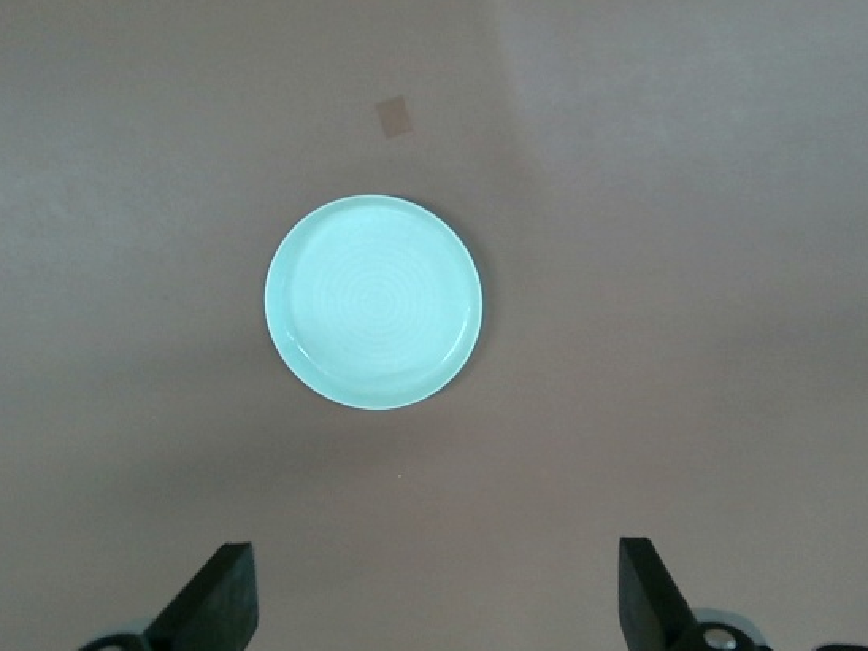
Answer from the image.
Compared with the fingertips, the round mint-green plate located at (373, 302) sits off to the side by 8 cm to the left.
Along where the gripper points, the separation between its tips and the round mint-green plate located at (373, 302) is 38 cm.
